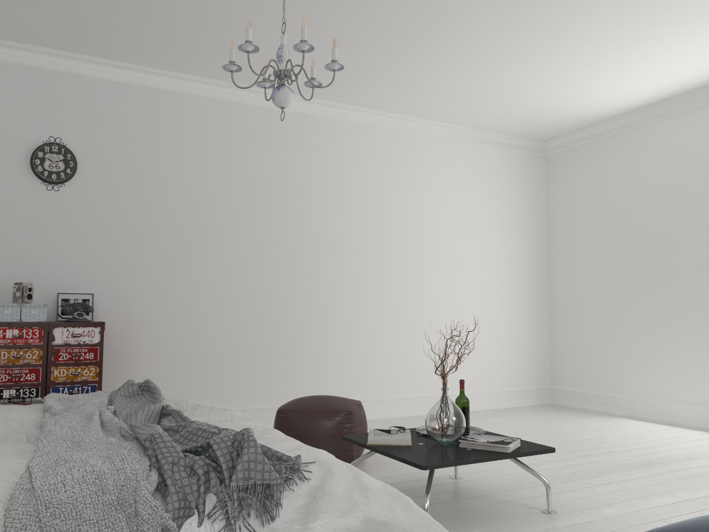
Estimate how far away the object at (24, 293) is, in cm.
446.8
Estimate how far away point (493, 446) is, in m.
3.128
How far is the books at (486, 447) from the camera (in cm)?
313.7
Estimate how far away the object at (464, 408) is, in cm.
349.2
